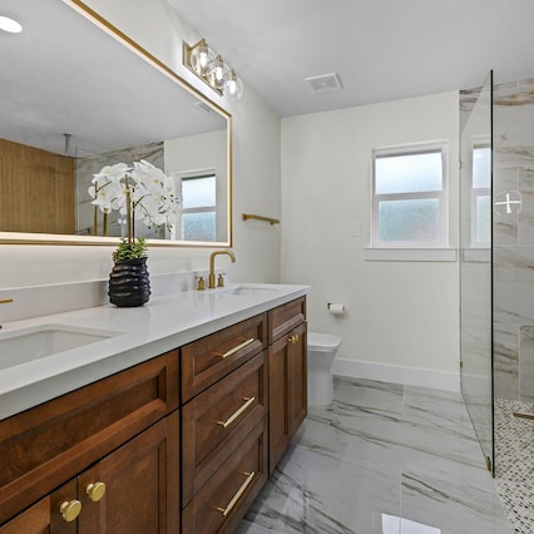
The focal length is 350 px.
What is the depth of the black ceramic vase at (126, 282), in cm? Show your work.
Edge pixels: (129, 259), (129, 307)
Physical span ≈ 18.6 cm
Apparent span = 307 - 259 = 48 px
Distance from the camera = focal length * physical span / apparent span = 350 * 18.6 / 48 = 135.6 cm
